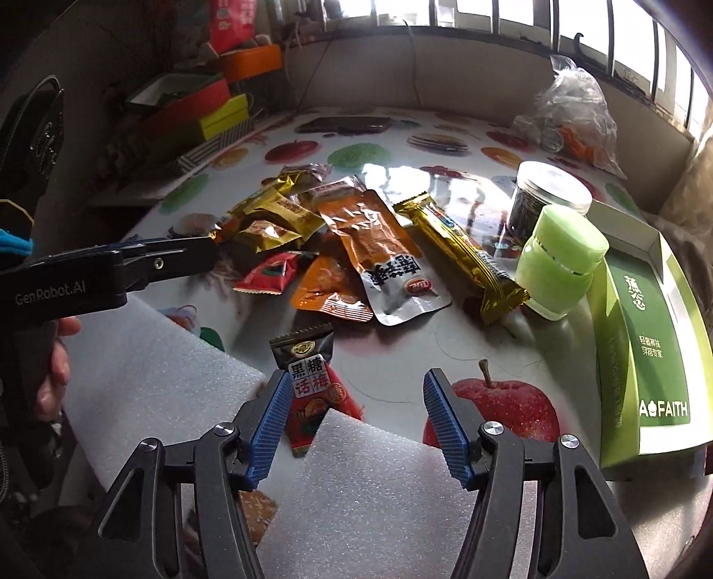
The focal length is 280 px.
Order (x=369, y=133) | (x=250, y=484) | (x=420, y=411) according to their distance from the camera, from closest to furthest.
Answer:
(x=250, y=484), (x=420, y=411), (x=369, y=133)

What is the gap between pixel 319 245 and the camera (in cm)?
21.9

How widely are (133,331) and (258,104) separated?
25.55 inches

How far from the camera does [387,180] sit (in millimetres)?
279

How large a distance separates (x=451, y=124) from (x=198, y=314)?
1.681 feet

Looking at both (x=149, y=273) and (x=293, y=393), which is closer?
(x=149, y=273)

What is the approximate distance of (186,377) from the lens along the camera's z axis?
0.498 ft

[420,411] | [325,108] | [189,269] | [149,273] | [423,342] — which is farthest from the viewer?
[325,108]

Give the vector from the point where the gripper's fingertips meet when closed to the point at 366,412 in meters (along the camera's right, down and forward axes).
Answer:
(0.005, 0.022, 0.009)

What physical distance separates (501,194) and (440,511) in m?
0.29

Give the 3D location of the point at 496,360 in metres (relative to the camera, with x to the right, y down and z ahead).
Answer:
(0.084, 0.034, 0.146)

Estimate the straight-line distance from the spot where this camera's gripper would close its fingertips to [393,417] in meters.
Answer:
0.03

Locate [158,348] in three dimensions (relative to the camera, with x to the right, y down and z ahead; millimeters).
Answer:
(-150, 35, 168)

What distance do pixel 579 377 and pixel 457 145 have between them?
35.8 centimetres

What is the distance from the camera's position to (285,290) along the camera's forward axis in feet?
0.64

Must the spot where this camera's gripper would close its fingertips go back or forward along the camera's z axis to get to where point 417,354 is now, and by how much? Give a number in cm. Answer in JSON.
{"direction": "forward", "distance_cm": 2.6}

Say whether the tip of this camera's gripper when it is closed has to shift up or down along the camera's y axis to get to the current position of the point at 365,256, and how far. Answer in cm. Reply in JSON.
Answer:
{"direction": "up", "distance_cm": 6.9}

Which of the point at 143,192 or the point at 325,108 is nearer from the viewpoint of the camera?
the point at 143,192

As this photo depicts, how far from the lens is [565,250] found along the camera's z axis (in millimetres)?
120

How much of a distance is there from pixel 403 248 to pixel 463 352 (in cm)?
8.7

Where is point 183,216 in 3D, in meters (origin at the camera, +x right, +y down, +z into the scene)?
(-0.218, -0.110, 0.289)

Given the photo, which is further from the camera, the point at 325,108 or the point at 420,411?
the point at 325,108

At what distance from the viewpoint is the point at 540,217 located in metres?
0.13

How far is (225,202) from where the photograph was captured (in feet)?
0.95

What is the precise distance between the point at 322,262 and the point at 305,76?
0.65m

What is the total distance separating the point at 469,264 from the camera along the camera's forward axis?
0.17m

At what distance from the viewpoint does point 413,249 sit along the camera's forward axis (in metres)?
0.20
